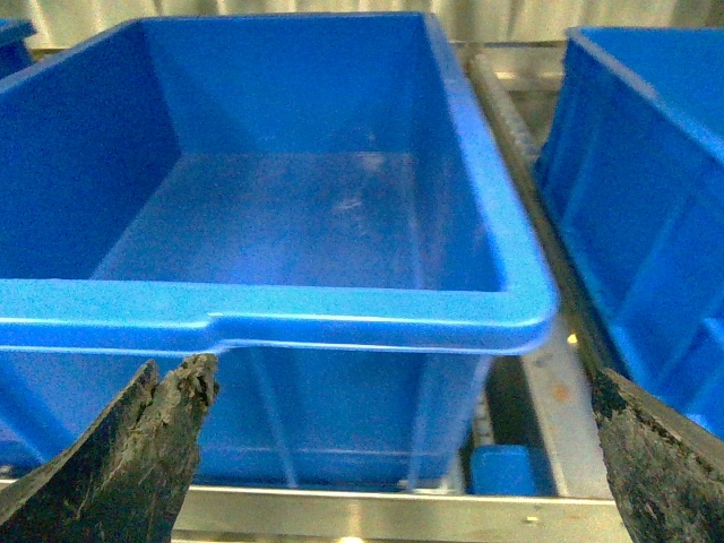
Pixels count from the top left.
<question>Find the depth of the open blue crate at [341, 318].</question>
<answer>Approximately 146 millimeters</answer>
<question>Find the depth of pixel [399, 195].</question>
<answer>Approximately 535 millimeters</answer>
<question>Find the depth of pixel [48, 477].</question>
<answer>Approximately 67 millimeters</answer>
<question>Find the depth of pixel [346, 300].</question>
<answer>Approximately 151 millimeters</answer>
<question>Find the depth of pixel [236, 319].</question>
<answer>Approximately 147 millimeters</answer>
<question>Find the depth of pixel [596, 71].</question>
<answer>Approximately 401 millimeters</answer>
